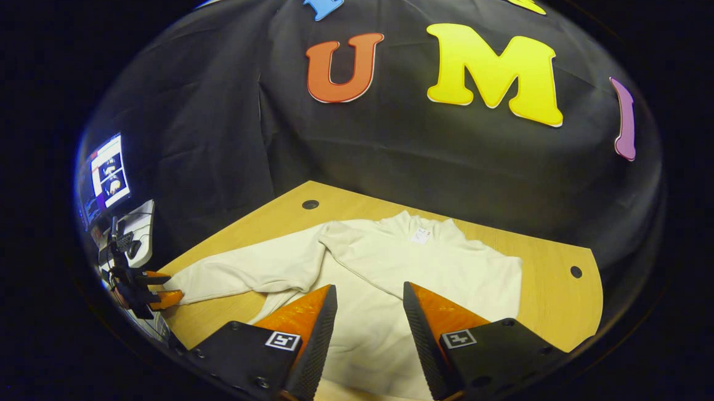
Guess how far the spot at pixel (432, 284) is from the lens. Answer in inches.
13.0 in
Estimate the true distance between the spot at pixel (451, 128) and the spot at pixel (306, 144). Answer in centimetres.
52.9 cm
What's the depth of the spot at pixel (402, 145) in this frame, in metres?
0.533 m
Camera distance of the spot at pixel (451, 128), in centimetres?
43.5 cm
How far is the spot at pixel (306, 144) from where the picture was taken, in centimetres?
72.7 cm
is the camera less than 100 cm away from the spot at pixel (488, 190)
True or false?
True
